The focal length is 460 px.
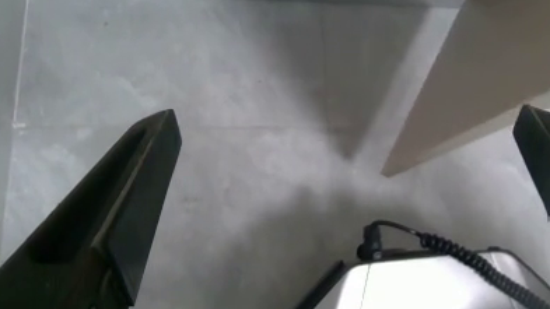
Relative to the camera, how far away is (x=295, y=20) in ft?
3.023

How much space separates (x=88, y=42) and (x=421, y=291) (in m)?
0.728

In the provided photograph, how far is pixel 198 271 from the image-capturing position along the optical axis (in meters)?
0.816

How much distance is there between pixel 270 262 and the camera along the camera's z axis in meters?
0.826

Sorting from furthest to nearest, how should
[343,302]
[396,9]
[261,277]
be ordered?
1. [396,9]
2. [261,277]
3. [343,302]

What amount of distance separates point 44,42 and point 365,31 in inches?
24.48

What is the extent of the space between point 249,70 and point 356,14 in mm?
259

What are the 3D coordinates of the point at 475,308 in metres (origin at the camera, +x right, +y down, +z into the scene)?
(0.268, 0.206, 0.582)

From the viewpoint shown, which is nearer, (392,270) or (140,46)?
(392,270)

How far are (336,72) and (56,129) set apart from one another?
53.3 cm

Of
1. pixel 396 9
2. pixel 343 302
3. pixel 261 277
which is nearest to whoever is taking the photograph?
pixel 343 302

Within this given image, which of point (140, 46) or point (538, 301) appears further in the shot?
point (140, 46)

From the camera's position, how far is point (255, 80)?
0.891m

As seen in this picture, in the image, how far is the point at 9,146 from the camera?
82.1cm

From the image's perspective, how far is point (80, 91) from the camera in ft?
2.815

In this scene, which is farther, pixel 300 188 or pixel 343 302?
pixel 300 188

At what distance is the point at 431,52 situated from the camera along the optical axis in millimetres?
935

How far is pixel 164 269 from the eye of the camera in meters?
0.814

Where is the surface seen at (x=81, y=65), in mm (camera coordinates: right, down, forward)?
(-354, -166, 867)

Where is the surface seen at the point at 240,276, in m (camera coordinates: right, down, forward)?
(-0.059, 0.217, 0.819)

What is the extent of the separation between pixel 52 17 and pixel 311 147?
21.44 inches

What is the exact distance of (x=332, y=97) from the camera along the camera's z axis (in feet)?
2.944

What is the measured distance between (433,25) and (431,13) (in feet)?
0.101
